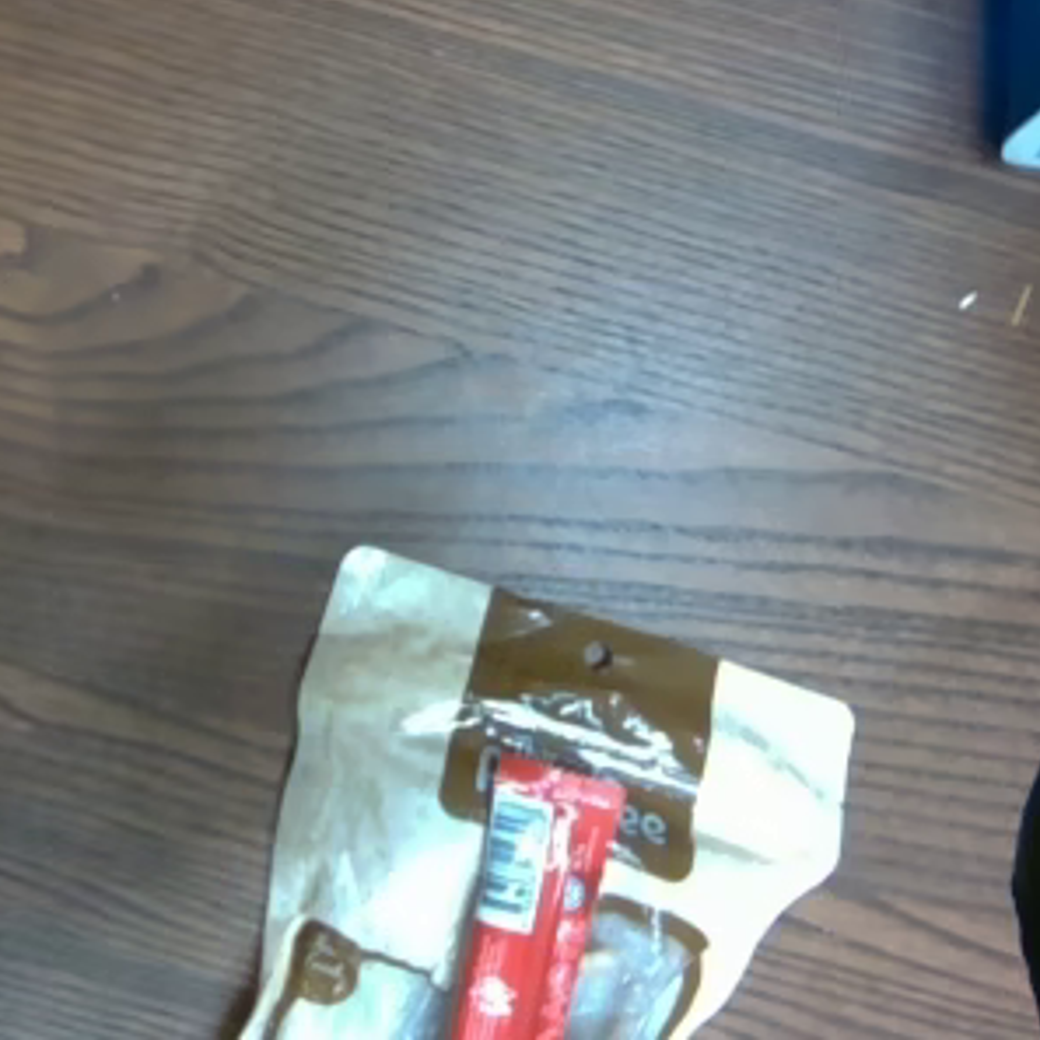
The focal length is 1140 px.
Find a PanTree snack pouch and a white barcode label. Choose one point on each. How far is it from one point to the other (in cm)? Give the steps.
PanTree snack pouch: pixel (463, 674), depth: about 32.8 cm
White barcode label: pixel (516, 842), depth: about 31.2 cm
Offset across the image: about 4.5 cm
Depth offset = 32.8 - 31.2 = 1.6 cm
Distance = sqrt(offset across the image^2 + depth offset^2) = sqrt(4.5^2 + 1.6^2) = 4.8 cm
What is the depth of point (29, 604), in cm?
32.6
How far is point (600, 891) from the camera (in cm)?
32.0
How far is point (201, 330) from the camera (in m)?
0.332
